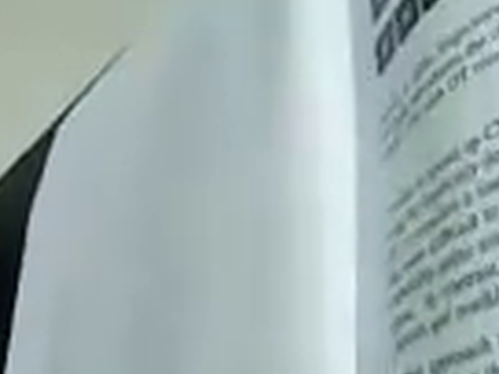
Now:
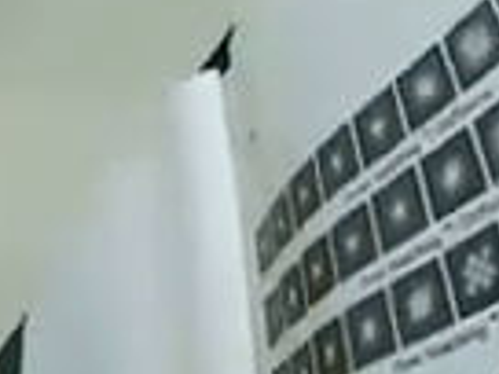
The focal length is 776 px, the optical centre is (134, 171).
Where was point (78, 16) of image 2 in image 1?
out of view
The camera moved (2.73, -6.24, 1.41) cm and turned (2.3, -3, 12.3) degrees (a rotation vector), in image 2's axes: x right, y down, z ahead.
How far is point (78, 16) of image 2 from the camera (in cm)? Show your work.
Same point in image 1: out of view, so can't triangulate
Estimated depth: about 30.9 cm
